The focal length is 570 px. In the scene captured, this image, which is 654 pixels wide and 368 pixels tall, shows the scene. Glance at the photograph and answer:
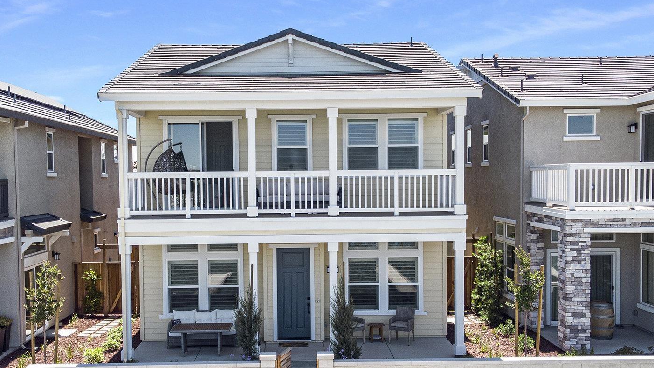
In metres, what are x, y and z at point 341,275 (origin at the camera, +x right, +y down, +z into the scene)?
(0.33, 2.18, 13.52)

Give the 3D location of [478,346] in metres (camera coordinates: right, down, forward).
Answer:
(3.40, 3.67, 12.90)

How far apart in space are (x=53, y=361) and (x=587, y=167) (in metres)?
12.2

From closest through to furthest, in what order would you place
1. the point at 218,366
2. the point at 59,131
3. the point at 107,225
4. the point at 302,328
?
the point at 218,366, the point at 302,328, the point at 59,131, the point at 107,225

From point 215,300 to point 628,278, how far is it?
1042 cm

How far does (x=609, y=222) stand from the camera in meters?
12.3

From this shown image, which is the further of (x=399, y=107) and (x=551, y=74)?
(x=551, y=74)

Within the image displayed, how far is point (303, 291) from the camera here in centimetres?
1358

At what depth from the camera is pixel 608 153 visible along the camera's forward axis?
1485 centimetres

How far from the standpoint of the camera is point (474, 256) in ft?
53.4

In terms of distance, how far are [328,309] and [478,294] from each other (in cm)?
432

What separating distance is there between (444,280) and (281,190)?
4.55 meters

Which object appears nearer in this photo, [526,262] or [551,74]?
[526,262]

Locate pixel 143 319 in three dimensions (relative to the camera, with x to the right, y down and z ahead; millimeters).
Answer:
(-4425, 3262, 13512)

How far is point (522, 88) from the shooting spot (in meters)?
15.0

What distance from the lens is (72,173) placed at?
1709 centimetres

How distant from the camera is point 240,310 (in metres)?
11.7

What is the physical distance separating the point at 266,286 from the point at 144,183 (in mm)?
3735

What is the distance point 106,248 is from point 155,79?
8108 mm

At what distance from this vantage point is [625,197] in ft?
43.3

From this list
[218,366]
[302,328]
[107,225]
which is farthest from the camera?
[107,225]

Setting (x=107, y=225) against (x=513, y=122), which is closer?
(x=513, y=122)

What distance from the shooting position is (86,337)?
13805 mm
